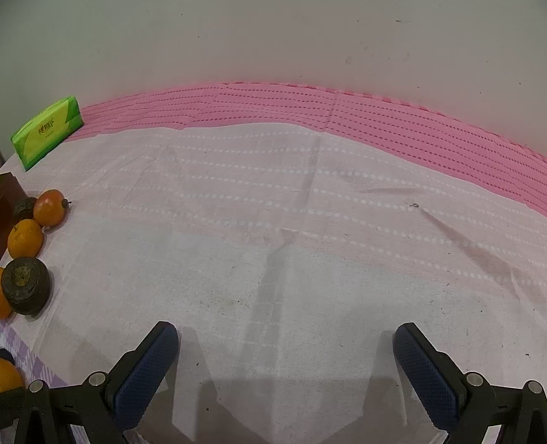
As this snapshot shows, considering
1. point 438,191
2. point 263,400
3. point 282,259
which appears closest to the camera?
point 263,400

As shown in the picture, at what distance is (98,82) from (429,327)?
613 millimetres

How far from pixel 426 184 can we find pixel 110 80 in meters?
0.535

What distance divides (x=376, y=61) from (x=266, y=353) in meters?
0.343

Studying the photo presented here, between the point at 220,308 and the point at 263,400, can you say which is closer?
the point at 263,400

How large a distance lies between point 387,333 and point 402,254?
4.8 cm

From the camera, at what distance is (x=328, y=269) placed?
0.125m

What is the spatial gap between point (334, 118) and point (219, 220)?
16.9 cm

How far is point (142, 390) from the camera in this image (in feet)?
0.214

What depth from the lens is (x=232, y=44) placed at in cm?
29.6

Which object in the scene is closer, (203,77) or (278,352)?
(278,352)

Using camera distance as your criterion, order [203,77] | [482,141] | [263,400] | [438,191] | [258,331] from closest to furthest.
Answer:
[263,400]
[258,331]
[438,191]
[482,141]
[203,77]

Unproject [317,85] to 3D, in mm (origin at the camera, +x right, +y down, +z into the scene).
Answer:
(58, -190, 314)

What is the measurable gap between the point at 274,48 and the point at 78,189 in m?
0.291

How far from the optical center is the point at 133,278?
0.127m

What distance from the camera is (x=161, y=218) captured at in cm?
15.7

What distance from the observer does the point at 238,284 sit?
0.401 feet

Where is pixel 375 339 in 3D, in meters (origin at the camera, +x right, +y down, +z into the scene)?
(0.046, 0.051, 0.099)

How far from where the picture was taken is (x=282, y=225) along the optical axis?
0.146m

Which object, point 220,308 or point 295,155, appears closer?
point 220,308

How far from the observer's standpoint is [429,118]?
0.851 ft

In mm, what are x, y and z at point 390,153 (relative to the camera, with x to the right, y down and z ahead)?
(101, -63, 203)

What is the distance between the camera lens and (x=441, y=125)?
251 mm
